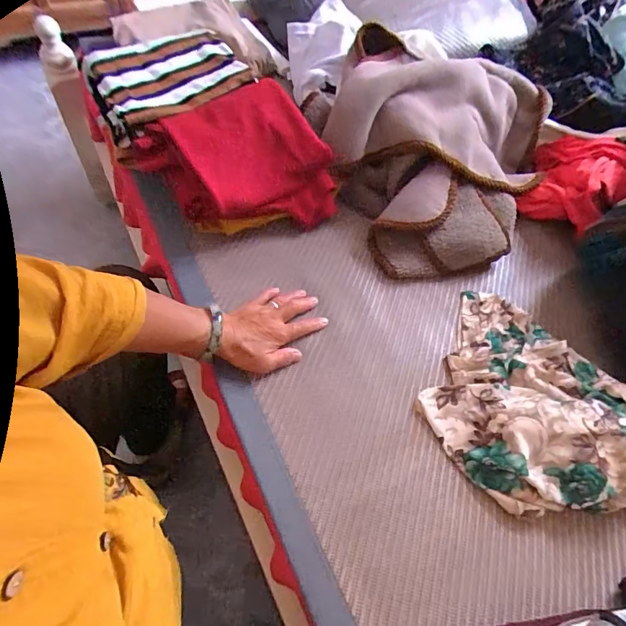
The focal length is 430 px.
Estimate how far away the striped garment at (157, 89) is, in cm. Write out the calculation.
Edge pixels: (99, 111), (226, 43)
True size ≈ 22.7 cm
Size in the image = √((226 − 99)² + (111 − 43)²) = 144 px
Distance = focal length × true size ÷ size in the image = 430 × 22.7 ÷ 144 = 67.8 cm
